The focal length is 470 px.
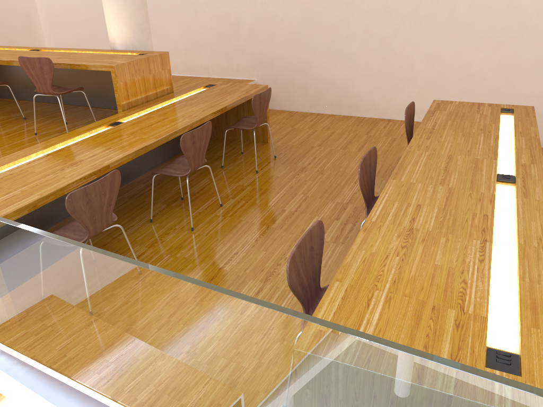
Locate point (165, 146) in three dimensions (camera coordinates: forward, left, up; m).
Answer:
(4.54, 1.03, 0.55)

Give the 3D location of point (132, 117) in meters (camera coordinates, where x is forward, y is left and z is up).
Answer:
(3.88, 1.14, 0.71)

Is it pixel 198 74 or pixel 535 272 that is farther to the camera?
pixel 198 74

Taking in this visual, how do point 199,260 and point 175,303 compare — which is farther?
point 199,260

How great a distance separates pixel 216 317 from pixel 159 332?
0.30 meters

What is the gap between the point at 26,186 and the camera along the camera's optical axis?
2591 mm

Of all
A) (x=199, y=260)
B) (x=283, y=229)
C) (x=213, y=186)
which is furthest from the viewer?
(x=213, y=186)

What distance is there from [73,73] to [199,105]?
72.5 inches

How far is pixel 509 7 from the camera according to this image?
4685 mm

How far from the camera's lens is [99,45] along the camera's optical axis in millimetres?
6982

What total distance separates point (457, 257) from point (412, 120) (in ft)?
6.65

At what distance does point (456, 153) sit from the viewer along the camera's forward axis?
281 centimetres

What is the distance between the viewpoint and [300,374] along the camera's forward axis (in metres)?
1.36

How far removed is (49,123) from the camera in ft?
15.0

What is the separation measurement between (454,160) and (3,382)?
2.71 metres

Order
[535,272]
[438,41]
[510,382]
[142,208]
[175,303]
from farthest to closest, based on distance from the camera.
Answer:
[438,41], [142,208], [535,272], [175,303], [510,382]

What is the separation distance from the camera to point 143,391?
1844 millimetres

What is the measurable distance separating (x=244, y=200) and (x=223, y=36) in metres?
3.22

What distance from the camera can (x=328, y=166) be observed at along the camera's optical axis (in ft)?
14.2

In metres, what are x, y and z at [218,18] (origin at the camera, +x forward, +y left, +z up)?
(6.02, 0.68, 2.37)

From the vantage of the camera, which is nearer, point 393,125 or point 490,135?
point 490,135

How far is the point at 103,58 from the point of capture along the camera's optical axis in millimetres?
4235

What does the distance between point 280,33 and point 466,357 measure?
5112 mm
